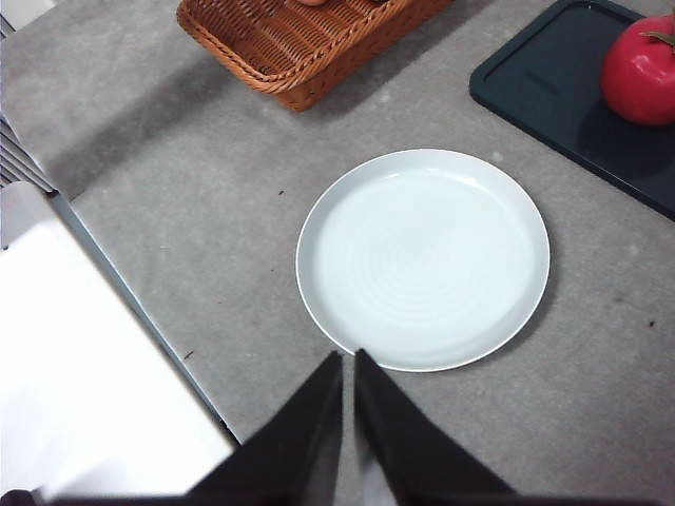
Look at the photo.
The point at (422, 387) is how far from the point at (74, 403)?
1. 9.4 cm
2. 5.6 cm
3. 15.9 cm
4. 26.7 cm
4.
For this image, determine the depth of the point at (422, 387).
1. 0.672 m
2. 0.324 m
2.
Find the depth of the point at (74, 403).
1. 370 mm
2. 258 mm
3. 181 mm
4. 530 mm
1.
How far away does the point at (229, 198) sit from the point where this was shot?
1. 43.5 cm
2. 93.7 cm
1.
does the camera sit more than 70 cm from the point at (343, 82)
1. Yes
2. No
2.
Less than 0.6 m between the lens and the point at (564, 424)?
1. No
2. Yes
2.
